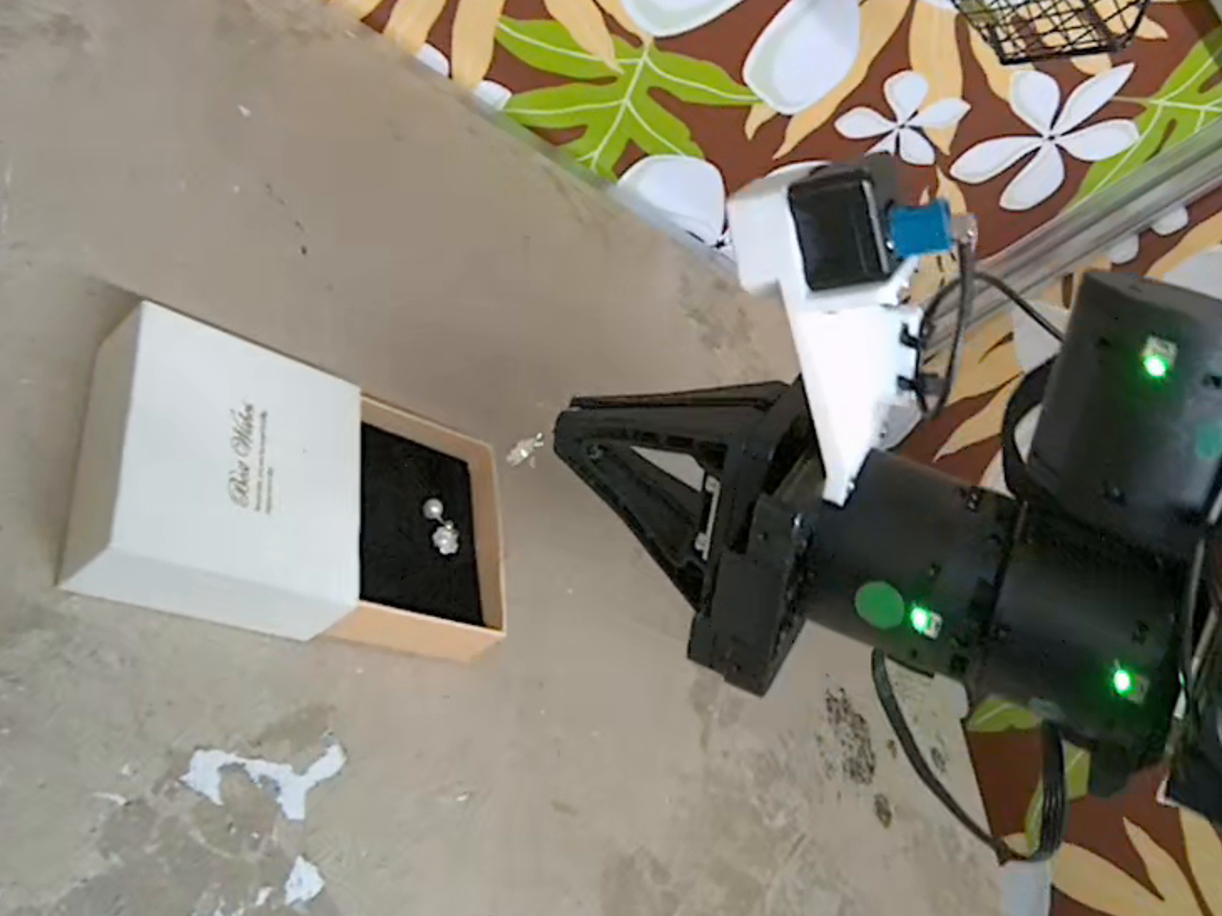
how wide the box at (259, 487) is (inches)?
3.8in.
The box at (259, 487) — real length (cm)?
17.5cm.
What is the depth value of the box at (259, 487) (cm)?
40.2cm.
